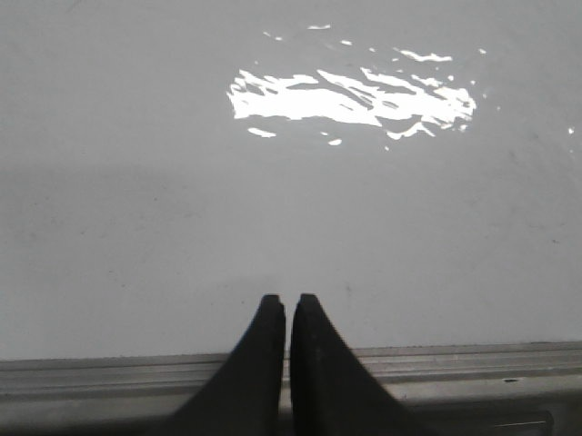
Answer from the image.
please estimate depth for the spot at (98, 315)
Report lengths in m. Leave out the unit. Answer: 0.15
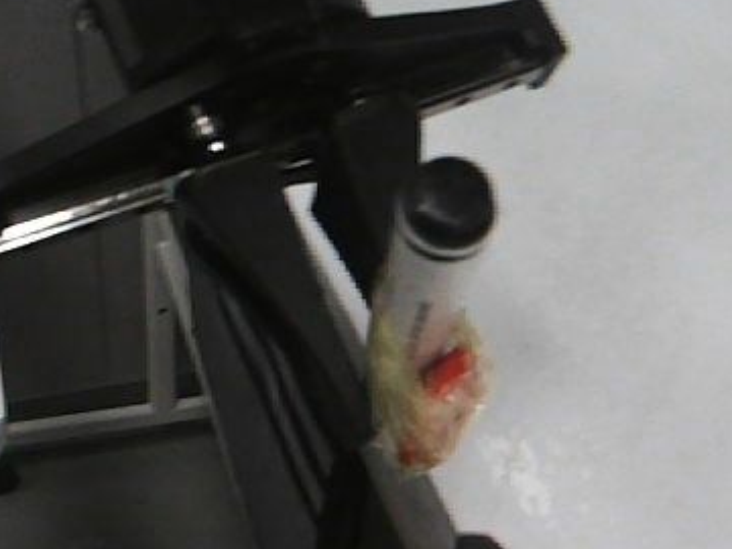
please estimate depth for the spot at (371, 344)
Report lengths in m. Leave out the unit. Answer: 0.18
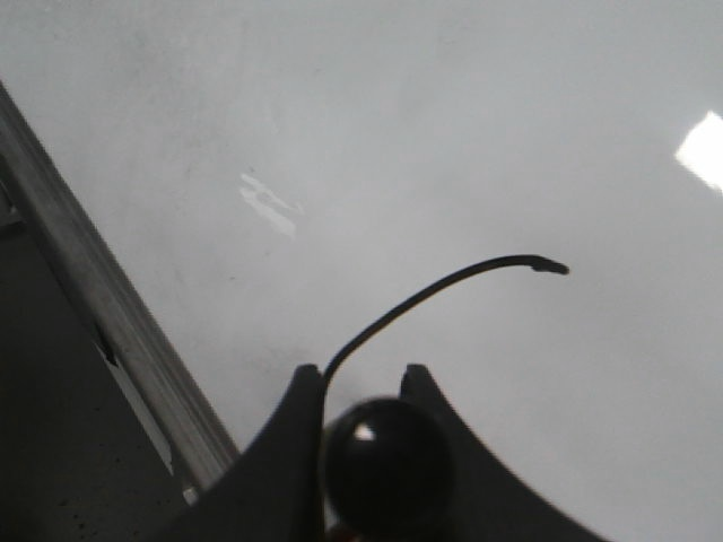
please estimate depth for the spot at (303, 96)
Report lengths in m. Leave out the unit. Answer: 0.22
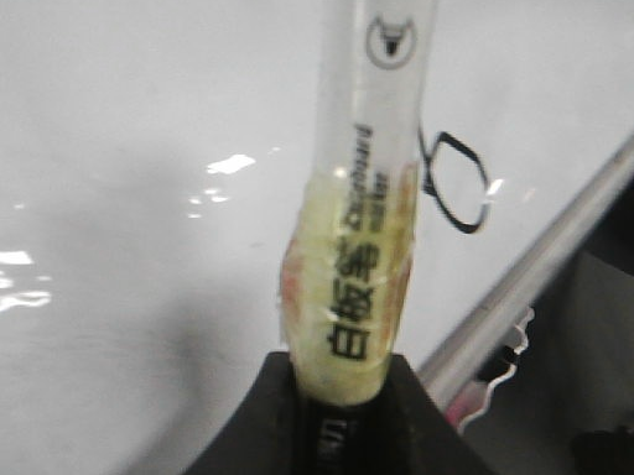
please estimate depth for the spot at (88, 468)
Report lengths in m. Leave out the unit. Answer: 0.14
